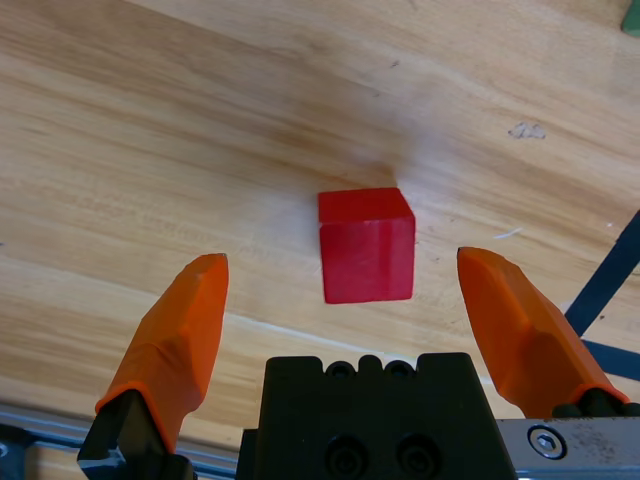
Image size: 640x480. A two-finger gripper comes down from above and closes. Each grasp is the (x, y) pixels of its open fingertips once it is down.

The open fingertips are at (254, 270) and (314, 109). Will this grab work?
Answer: No

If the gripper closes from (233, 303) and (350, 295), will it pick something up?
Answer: No

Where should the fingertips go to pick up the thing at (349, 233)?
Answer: [[298, 239], [424, 229]]

